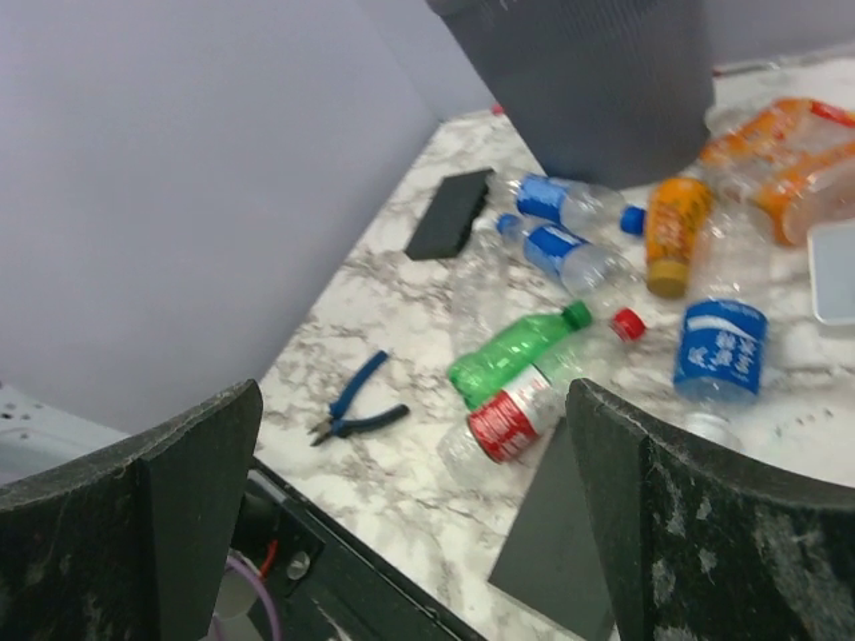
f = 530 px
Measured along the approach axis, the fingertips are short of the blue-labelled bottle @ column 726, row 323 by 18.1 centimeters.
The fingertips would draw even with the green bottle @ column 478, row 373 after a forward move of 21.9 centimeters.
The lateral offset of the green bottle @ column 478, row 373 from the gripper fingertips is 5.4 centimeters to the right.
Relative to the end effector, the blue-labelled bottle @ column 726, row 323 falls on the right.
